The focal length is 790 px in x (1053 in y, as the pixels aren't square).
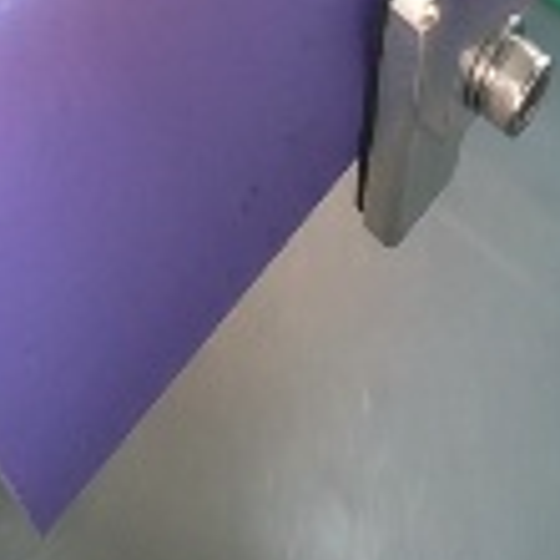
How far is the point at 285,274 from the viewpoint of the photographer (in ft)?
1.049

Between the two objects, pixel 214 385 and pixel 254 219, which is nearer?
pixel 254 219

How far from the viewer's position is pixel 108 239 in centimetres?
10.0

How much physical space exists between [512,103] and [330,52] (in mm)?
27

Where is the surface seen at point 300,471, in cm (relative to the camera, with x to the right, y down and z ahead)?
(0.7, 5.1, 28.5)

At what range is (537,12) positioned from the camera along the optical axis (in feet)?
1.292

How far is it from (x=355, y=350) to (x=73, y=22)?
216 millimetres

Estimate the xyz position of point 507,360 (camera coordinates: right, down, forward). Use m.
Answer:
(0.087, 0.023, 0.308)

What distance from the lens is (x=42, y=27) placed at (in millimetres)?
103

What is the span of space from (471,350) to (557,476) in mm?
46

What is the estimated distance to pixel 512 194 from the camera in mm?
343

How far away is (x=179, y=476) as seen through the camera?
0.281 m

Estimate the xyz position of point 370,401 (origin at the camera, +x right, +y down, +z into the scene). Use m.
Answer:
(0.034, 0.034, 0.298)

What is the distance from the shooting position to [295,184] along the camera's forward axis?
0.388 feet

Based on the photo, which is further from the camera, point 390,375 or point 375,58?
point 390,375

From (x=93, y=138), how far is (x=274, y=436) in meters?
0.200

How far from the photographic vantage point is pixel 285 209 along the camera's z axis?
119 mm

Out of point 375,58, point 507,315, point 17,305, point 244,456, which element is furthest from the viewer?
point 507,315

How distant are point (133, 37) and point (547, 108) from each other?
301 millimetres

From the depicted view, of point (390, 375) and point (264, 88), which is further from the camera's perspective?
point (390, 375)

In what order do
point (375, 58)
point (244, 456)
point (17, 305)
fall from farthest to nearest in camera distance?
point (244, 456) → point (375, 58) → point (17, 305)

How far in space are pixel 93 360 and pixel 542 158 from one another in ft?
0.958

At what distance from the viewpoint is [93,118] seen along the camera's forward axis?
0.100 m
